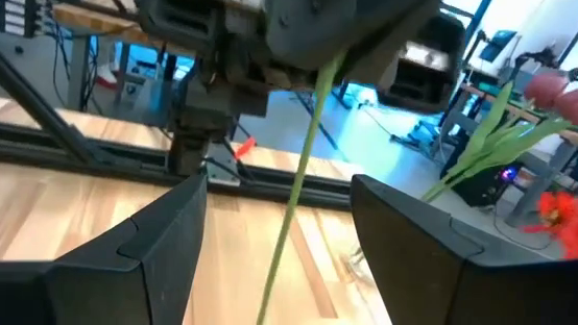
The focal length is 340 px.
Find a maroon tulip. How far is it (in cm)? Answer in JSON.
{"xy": [547, 84], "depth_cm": 35.9}
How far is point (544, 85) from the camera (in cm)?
36.1
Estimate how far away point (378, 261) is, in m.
0.09
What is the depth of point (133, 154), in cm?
52.7
